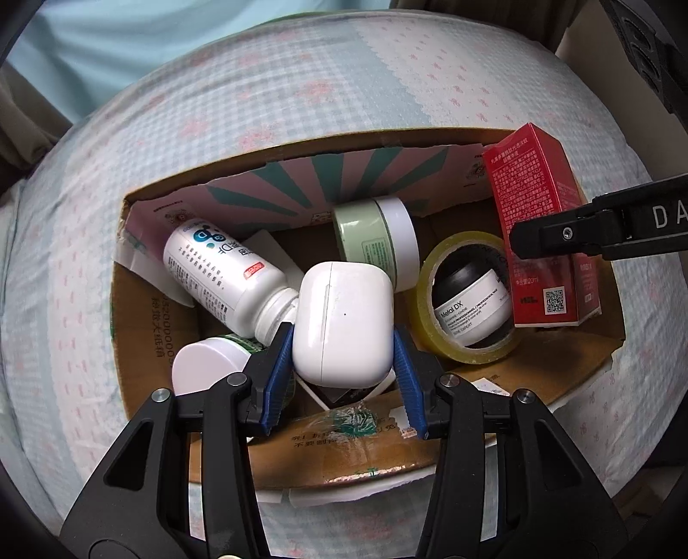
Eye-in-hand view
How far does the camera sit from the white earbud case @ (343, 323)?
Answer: 11 centimeters
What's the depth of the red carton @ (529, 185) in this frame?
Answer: 11 centimeters
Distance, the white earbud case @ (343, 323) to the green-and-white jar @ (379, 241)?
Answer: 6 centimeters
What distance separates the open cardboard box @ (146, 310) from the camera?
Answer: 14 centimeters
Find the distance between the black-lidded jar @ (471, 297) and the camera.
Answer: 16 centimeters
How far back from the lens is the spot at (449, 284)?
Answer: 17 centimeters
